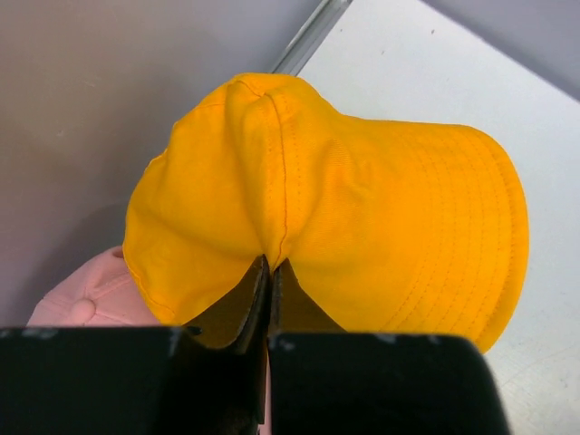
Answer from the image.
1. When you look at this photo, can you tell me which of the two, point (33,232) or point (524,231), is positioned farther away from the camera that took it?
I'd go with point (33,232).
2. What's the range from the camera to the yellow hat at (362,181)? (in m)
Maybe 0.166 m.
3. Please compute the straight-line distance between the yellow hat at (362,181) and point (33,232). (in m)
About 0.244 m apart.
